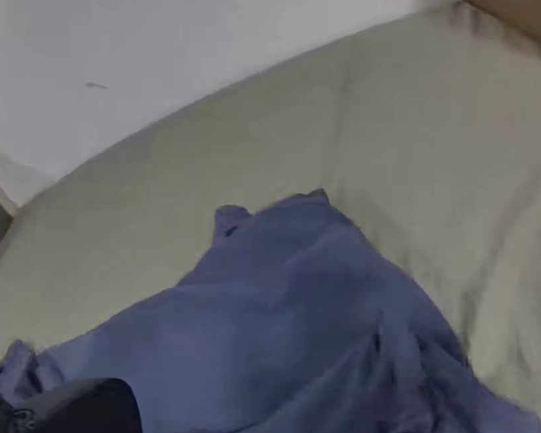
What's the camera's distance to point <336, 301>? It's about 27.8 cm away.
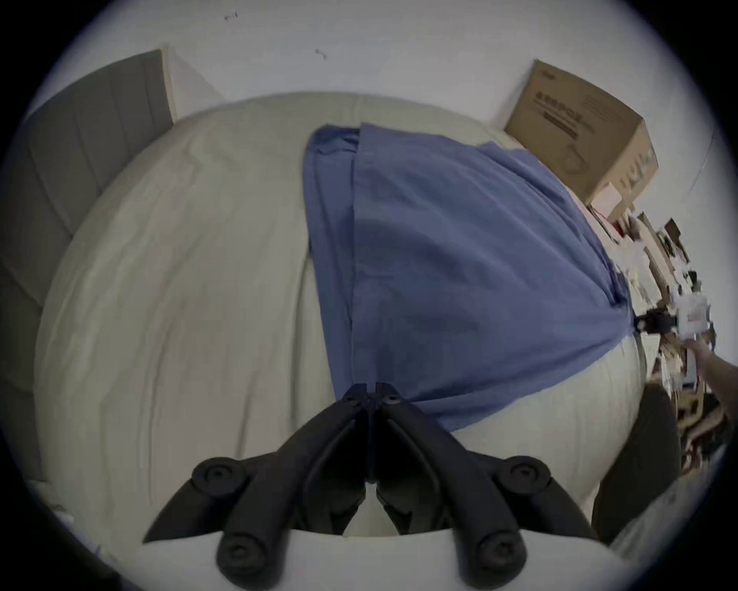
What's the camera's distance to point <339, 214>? It's about 19.9 cm away.
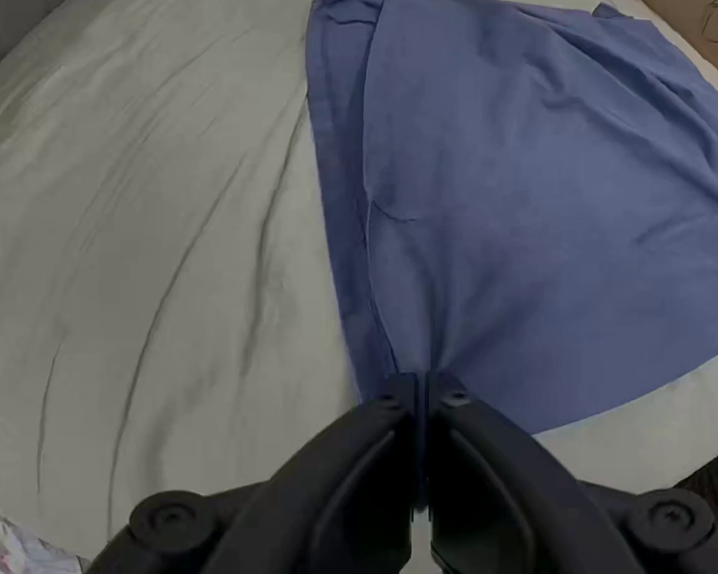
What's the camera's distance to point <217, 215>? It's about 18.5 cm away.
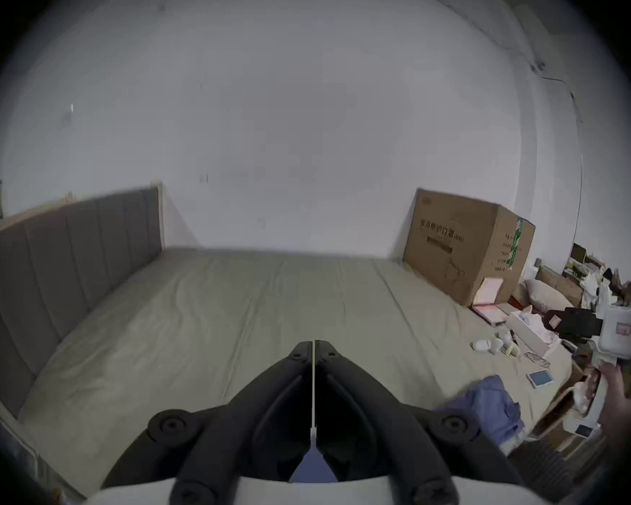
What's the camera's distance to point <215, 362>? It's about 35.9 cm away.
